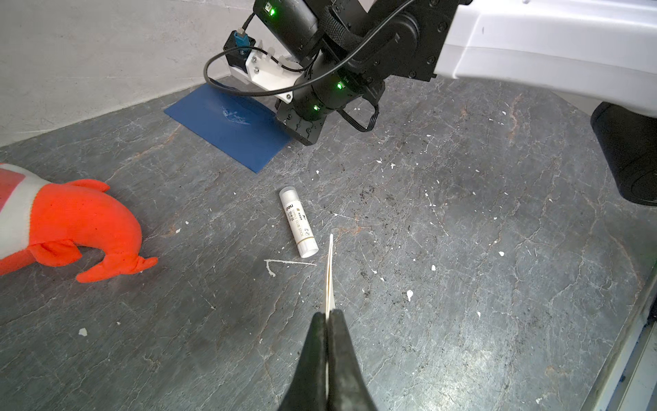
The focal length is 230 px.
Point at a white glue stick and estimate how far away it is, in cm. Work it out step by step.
Position in the image: (295, 213)
Edge pixels: (286, 187), (310, 256)
Size in the image = sqrt((310 - 286)^2 + (256 - 187)^2) = 73 px
Real size ≈ 9.9 cm
Distance = focal length * real size / size in the image = 230 * 9.9 / 73 = 31.2 cm
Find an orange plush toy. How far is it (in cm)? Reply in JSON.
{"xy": [58, 228], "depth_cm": 24.8}
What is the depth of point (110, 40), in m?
0.367
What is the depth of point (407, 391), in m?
0.250
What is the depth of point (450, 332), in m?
0.283
